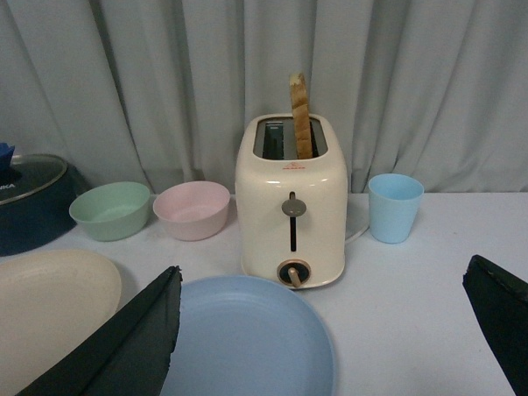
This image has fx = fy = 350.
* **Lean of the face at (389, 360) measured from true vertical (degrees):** 90
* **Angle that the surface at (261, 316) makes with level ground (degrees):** 3
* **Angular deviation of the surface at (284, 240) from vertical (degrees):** 0
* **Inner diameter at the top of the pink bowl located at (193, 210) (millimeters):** 110
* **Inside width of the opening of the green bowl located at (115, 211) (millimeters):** 106
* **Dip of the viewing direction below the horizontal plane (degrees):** 32
